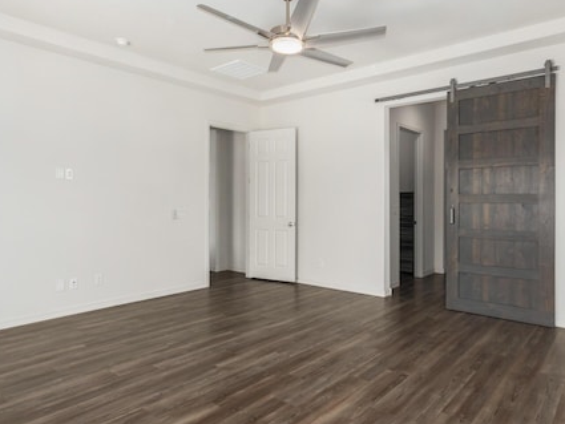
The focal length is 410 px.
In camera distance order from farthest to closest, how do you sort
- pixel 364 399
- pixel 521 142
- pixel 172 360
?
pixel 521 142, pixel 172 360, pixel 364 399

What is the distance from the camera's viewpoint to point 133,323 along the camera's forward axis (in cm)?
429

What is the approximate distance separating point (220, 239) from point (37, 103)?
3846 mm

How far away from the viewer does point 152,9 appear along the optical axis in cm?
369

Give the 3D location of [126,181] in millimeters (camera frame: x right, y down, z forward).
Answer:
(-1912, -380, 5066)

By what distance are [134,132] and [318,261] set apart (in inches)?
122

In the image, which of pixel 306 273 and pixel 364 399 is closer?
pixel 364 399

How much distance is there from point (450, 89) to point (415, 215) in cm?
245

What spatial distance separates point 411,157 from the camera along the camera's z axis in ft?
22.2

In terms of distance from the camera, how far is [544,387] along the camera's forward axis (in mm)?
2786

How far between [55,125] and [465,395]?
4.56m

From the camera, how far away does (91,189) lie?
4738mm

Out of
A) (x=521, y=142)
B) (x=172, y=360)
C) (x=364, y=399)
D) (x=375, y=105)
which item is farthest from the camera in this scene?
(x=375, y=105)

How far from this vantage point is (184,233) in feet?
18.7

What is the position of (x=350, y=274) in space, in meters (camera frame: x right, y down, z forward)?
(0.95, 0.87, 5.74)

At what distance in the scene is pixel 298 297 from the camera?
541cm

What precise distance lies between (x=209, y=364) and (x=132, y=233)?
2506 millimetres

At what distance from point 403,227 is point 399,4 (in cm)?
398

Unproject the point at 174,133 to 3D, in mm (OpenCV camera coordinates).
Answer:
(-1458, -1067, 5552)

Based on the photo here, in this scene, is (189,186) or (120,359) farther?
(189,186)

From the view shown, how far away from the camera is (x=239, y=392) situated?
2739mm

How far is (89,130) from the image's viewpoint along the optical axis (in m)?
4.71
